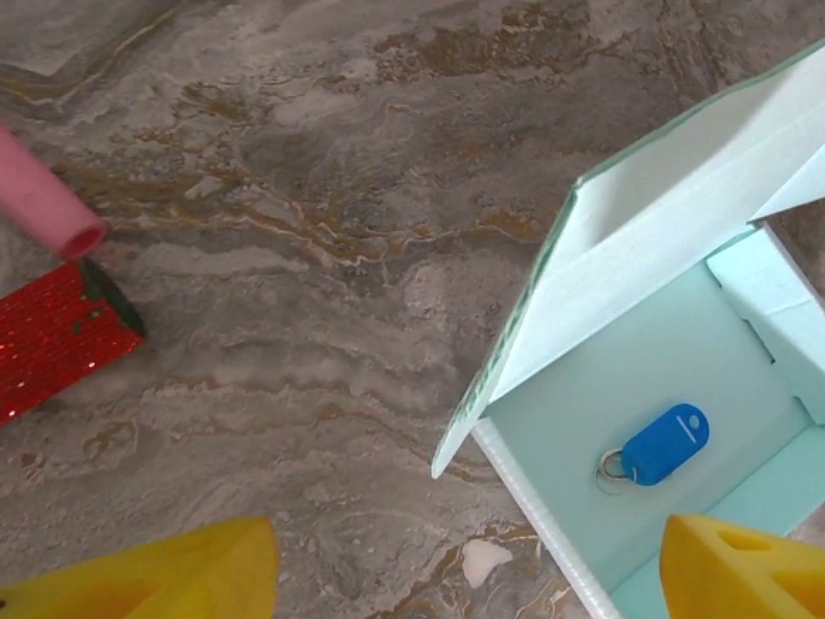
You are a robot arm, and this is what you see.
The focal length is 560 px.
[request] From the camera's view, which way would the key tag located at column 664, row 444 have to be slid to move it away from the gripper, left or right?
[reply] right
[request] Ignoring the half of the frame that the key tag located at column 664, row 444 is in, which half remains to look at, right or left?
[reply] left
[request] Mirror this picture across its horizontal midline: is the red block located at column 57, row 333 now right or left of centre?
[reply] left
